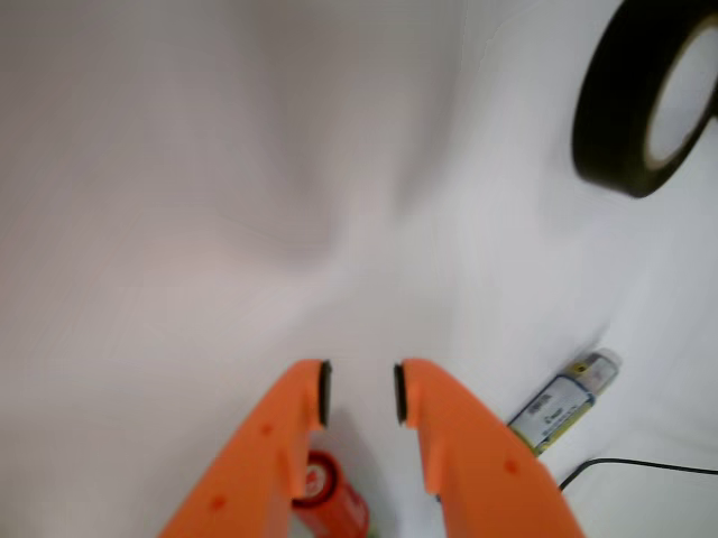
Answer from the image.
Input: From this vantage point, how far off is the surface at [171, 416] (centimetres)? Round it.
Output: The surface at [171, 416] is at a depth of 8 cm.
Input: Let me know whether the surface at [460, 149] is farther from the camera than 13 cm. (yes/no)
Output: No.
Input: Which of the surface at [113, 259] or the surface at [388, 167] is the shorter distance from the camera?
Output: When the surface at [113, 259] and the surface at [388, 167] are compared by distance to the camera, the closer is the surface at [113, 259].
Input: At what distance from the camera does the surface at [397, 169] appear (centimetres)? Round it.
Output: Relative to the camera, the surface at [397, 169] sits at a depth of 8 cm.
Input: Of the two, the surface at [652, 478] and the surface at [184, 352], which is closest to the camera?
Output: Looking at the surface at [652, 478] and the surface at [184, 352], the camera sits closer to the surface at [184, 352].
